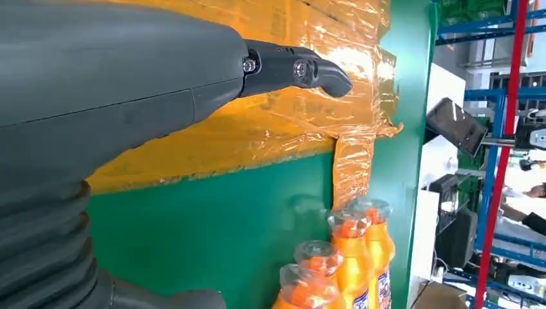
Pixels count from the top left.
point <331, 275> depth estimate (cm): 35
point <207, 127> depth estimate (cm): 26
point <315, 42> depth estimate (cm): 35
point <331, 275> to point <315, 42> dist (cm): 30
